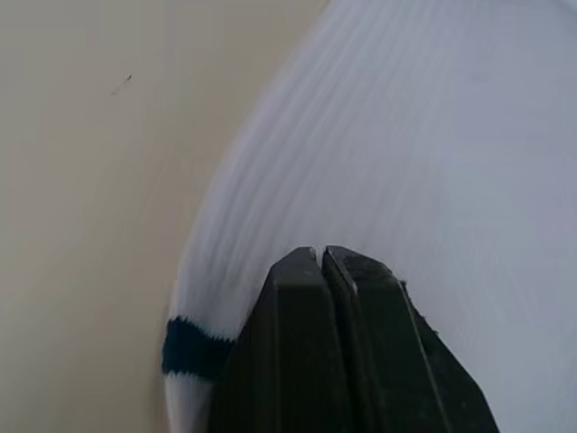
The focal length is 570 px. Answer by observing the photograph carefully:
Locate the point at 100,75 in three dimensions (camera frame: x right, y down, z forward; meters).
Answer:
(-0.041, -0.030, 0.122)

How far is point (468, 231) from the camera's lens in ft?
0.372

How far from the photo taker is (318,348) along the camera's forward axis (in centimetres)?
6.6

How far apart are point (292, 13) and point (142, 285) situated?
0.074 meters

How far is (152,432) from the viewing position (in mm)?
89

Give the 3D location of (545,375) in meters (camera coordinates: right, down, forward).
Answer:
(0.045, 0.028, 0.103)

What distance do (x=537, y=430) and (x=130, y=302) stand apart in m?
0.072

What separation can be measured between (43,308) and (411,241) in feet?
0.219

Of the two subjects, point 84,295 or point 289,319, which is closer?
point 289,319

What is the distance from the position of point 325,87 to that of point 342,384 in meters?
0.073

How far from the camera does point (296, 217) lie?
105 millimetres

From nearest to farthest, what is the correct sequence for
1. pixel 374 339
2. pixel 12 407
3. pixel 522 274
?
pixel 374 339 < pixel 12 407 < pixel 522 274

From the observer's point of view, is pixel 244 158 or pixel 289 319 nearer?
pixel 289 319

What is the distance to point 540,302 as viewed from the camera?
10.9 centimetres

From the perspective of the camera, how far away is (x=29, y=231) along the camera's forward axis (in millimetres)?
102

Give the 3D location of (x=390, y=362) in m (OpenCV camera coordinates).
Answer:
(0.011, 0.016, 0.064)

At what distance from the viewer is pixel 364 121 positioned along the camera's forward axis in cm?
11.9

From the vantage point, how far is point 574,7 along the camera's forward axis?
14.9cm

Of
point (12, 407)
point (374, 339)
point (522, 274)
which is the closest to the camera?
point (374, 339)

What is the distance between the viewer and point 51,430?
86 mm

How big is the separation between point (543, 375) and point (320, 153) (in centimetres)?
5.7

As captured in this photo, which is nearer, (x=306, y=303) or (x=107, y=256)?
(x=306, y=303)

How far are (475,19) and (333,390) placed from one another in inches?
4.45
